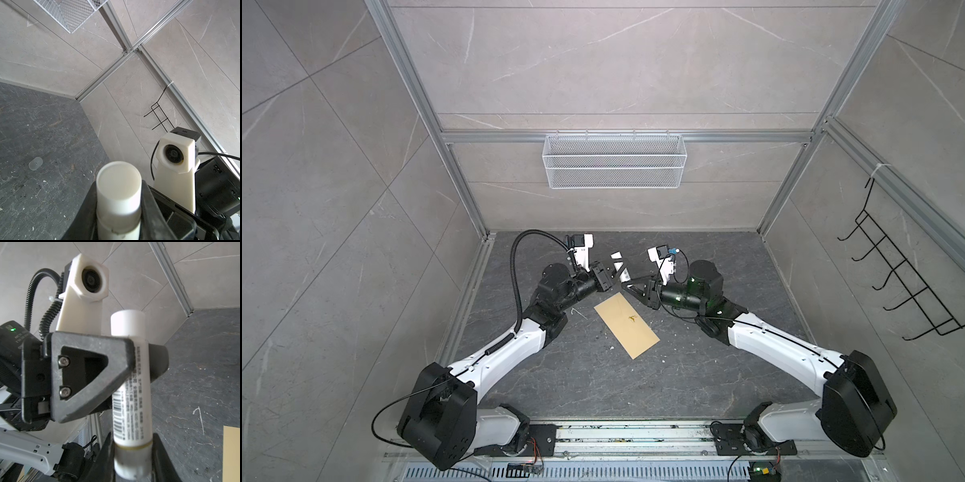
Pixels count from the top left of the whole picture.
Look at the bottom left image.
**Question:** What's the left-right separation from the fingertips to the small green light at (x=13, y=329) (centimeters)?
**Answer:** 14.2 cm left, roughly.

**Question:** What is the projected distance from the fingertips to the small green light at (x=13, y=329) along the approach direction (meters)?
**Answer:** I'd say 0.099 m.

